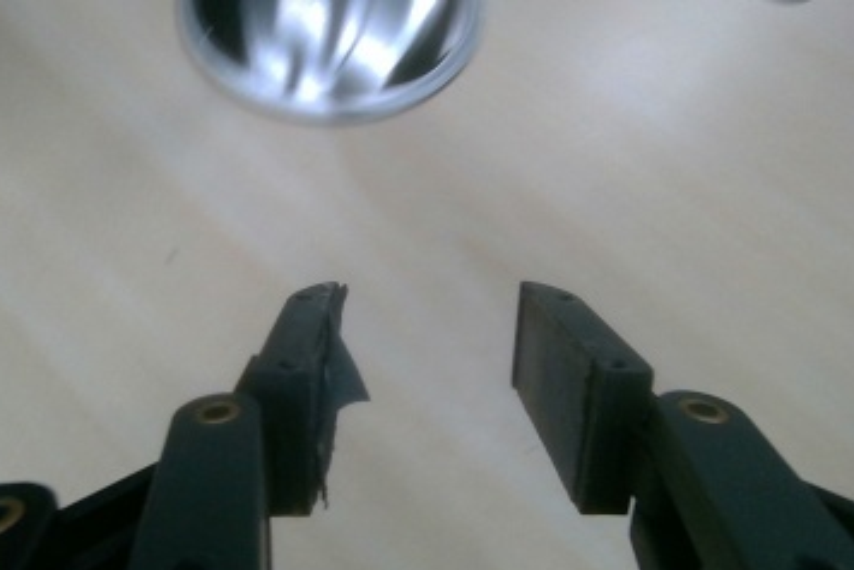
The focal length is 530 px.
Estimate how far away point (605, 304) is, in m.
0.214
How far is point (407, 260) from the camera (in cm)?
21.4
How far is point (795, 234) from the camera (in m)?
0.230
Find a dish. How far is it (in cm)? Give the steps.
Pixel: (330, 46)
Endpoints: (198, 62), (465, 62)
Apparent span = 465 - 198 = 267 px
True span ≈ 12.4 cm
Depth = focal length * true span / apparent span = 530 * 12.4 / 267 = 24.6 cm
